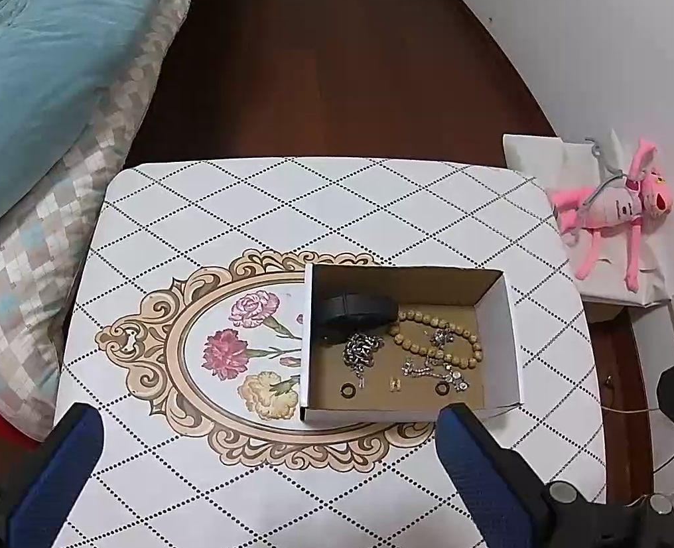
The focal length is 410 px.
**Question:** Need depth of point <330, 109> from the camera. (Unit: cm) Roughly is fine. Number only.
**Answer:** 117

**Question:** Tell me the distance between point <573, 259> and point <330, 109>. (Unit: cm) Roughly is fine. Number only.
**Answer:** 80

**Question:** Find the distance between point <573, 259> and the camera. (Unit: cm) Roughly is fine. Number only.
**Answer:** 75

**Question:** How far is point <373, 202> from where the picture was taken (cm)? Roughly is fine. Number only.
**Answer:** 45

